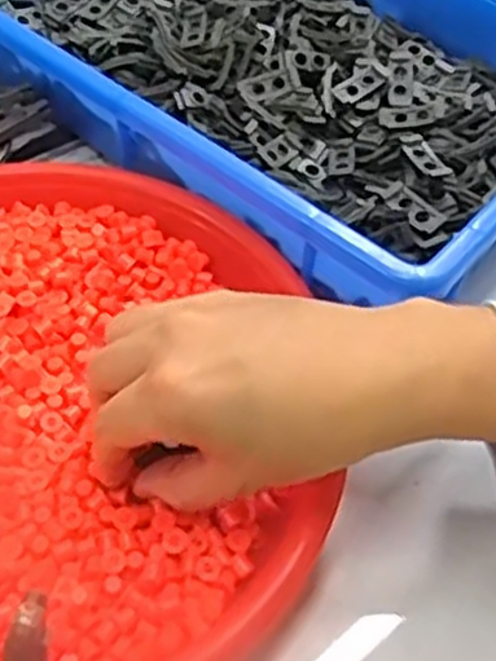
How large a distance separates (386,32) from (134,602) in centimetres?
37.3

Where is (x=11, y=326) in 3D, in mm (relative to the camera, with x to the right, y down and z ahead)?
(-104, -3, 390)

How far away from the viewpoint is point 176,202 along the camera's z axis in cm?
42.8

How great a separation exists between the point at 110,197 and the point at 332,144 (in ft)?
0.44

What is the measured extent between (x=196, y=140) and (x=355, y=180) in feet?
0.35

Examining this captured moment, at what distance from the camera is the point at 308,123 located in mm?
479

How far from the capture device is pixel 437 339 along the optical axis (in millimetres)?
304

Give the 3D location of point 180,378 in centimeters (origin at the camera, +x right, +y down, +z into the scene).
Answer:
(-2.3, 1.5, 30.3)

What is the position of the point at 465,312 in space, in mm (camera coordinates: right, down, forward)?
(76, -7, 315)

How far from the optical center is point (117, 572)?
335 millimetres

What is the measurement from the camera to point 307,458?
306 mm

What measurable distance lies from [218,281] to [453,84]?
201 millimetres

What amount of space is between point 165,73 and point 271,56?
7.3 cm

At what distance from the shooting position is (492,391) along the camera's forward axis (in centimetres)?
30.2

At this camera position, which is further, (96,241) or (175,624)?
(96,241)

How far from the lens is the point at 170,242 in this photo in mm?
432

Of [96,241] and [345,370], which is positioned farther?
[96,241]

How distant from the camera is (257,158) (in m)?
0.46

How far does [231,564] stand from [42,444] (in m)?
0.09

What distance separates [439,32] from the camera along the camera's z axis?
558 mm
